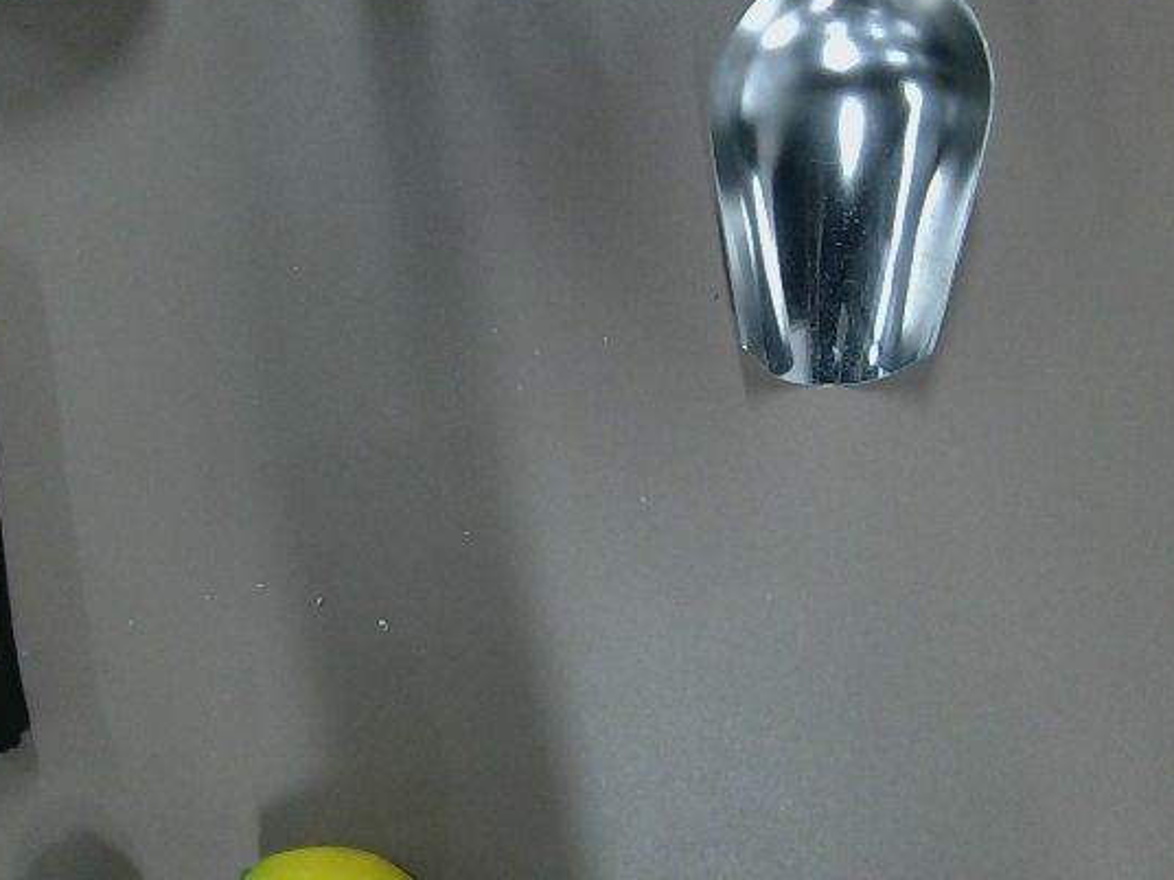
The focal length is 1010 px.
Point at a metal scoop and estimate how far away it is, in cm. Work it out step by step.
Position in the image: (853, 75)
Opposite edges: (712, 142), (984, 142)
Apparent size = 984 - 712 = 272 px
True size ≈ 9.3 cm
Distance from the camera = focal length · true size / apparent size = 1010 · 9.3 / 272 = 34.5 cm
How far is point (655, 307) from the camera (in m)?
0.388
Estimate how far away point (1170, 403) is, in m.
0.377
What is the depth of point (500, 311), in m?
0.391
